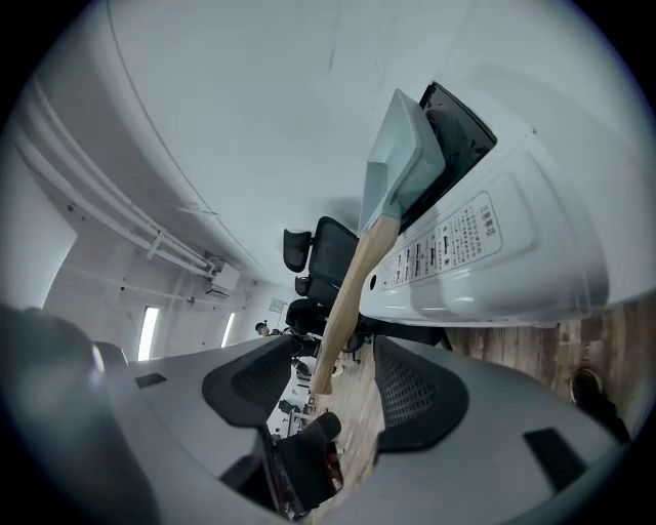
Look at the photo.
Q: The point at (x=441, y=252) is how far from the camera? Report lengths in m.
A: 0.098 m
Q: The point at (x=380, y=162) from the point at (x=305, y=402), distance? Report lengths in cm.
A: 599.0 cm
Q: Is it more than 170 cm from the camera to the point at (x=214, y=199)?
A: no
